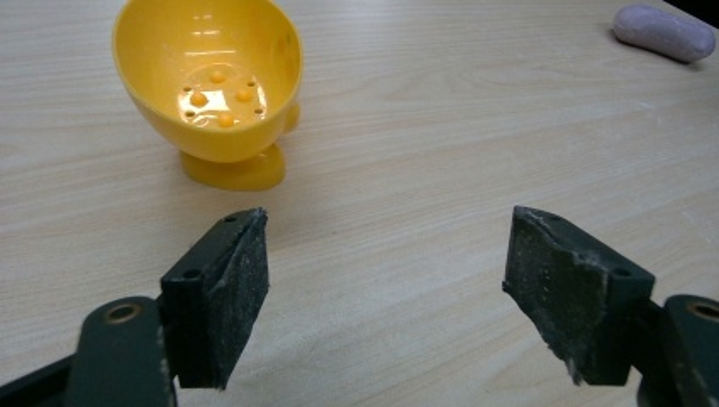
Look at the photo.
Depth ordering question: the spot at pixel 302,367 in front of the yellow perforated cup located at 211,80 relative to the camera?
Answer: yep
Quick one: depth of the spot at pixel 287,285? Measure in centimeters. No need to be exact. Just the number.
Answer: 15
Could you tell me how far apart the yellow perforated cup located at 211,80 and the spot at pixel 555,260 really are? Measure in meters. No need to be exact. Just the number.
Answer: 0.18
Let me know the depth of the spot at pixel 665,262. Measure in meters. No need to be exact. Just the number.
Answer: 0.20
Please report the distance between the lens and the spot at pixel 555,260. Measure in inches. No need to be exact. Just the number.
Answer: 3
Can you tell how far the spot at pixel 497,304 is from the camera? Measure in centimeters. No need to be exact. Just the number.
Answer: 16
